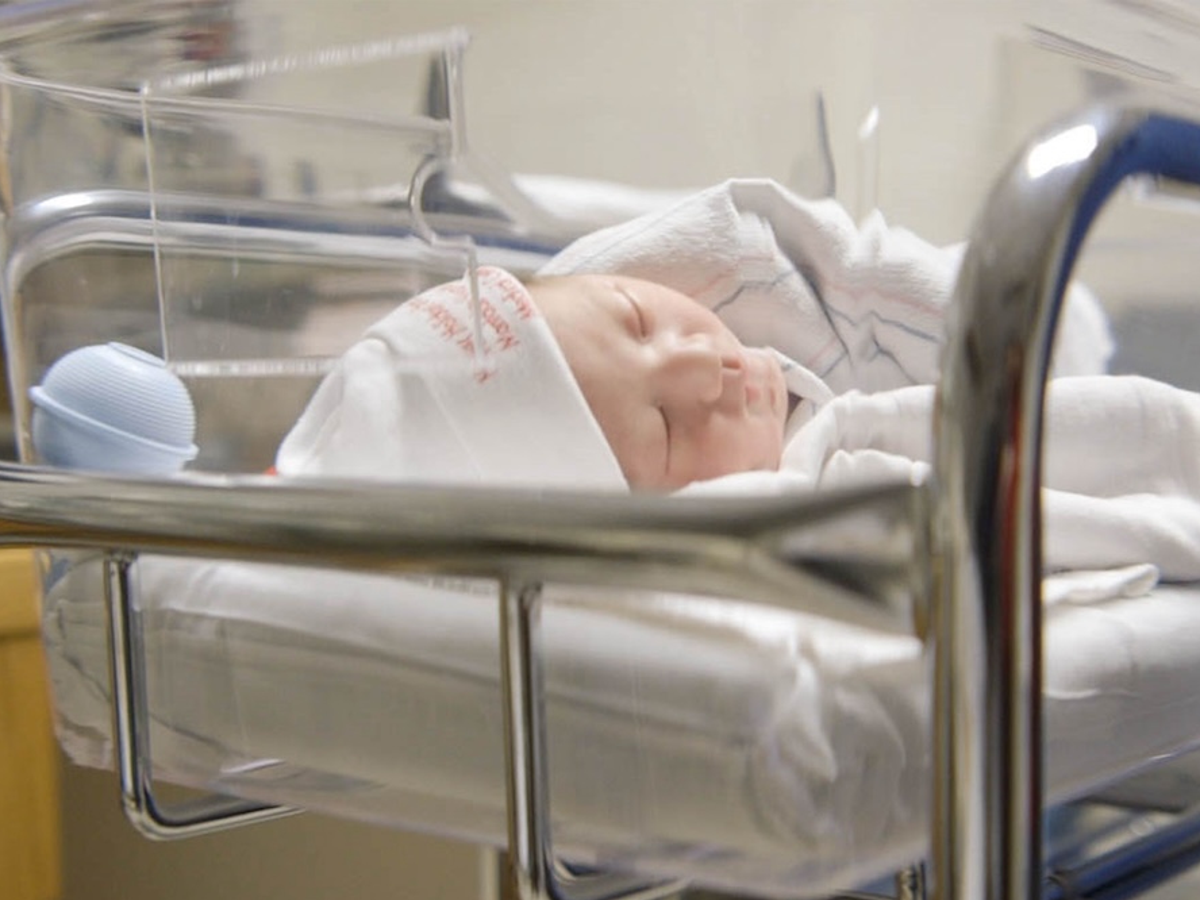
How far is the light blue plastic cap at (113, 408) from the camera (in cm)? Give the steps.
Edge pixels: (31, 410), (196, 410)
Real size ≈ 6.2 cm
Size in the image = 196 - 31 = 165 px
Focal length ≈ 1570 px
Distance = focal length × real size / size in the image = 1570 × 6.2 / 165 = 59.0 cm
